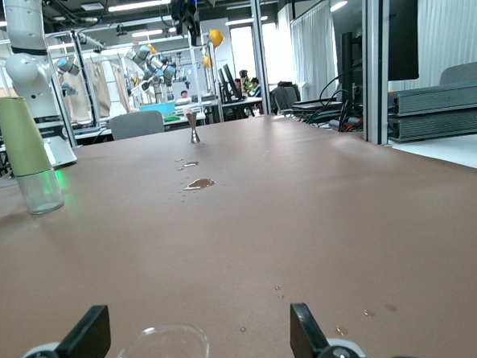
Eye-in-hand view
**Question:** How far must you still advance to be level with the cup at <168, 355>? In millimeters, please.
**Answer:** 65

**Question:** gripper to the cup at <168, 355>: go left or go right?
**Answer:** left

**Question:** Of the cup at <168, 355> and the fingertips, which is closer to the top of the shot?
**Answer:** the fingertips

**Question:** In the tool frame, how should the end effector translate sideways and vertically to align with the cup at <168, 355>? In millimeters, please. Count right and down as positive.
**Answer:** [-29, 72]

